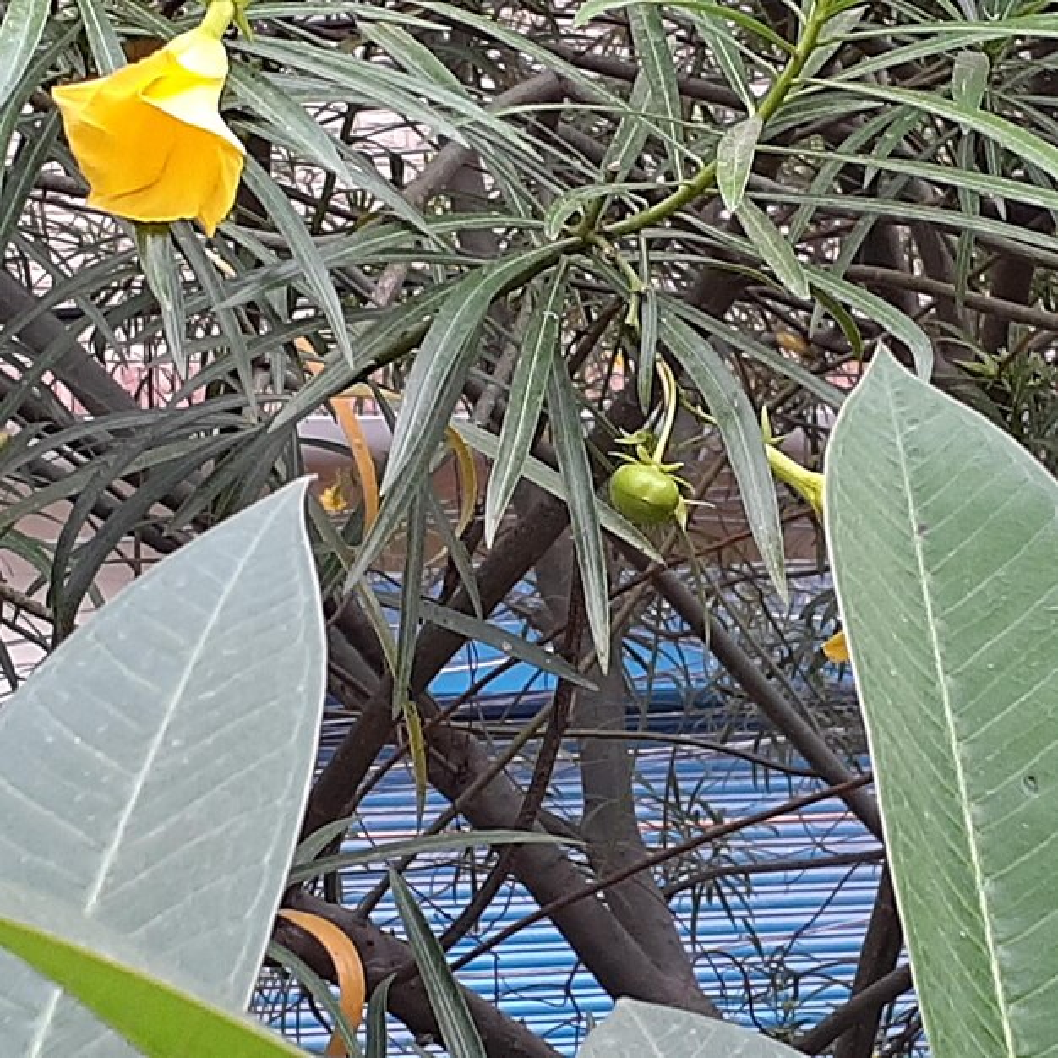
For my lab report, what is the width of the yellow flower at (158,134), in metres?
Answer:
0.043 m
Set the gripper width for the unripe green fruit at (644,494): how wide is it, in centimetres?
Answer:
1.9 cm
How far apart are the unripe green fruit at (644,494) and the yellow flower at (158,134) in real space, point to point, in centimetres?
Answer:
20.8 cm
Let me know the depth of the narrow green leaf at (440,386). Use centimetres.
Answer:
61.9 cm
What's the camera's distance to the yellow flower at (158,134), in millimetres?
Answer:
552 mm
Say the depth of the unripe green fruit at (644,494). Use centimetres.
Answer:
68.7 cm
